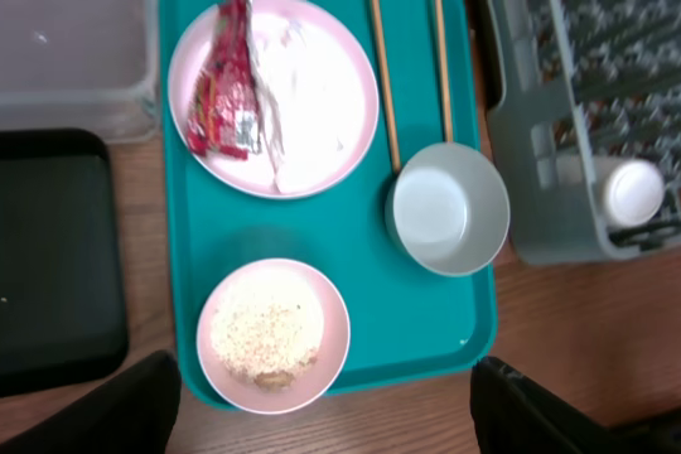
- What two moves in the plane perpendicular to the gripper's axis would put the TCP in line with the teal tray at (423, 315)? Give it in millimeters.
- It's 93 mm right and 183 mm down.
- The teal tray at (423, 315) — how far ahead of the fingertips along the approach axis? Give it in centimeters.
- About 25.4 cm along the axis.
